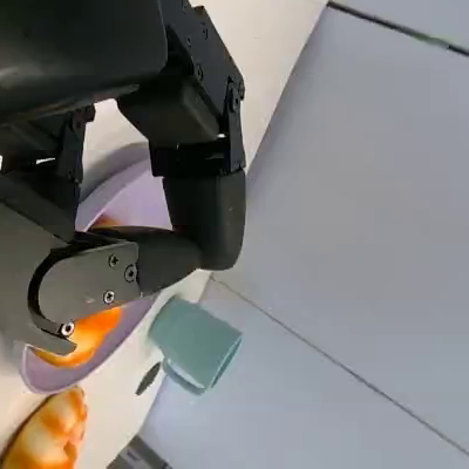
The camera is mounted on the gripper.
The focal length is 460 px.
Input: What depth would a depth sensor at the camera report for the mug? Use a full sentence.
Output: In this image, the depth of the mug is roughly 52.3 cm.
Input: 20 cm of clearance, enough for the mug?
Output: Yes.
